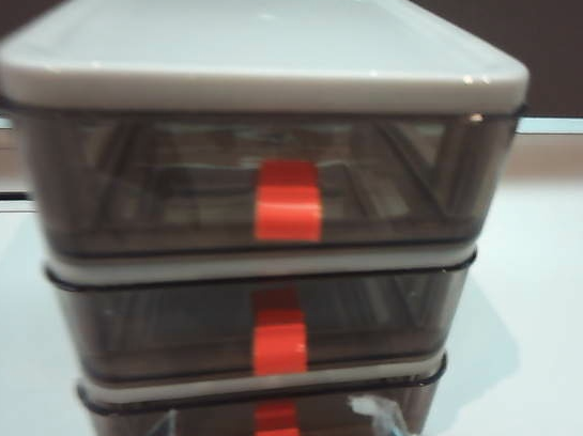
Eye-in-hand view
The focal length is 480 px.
End to end, the drawer spans about 12.4 centimetres.
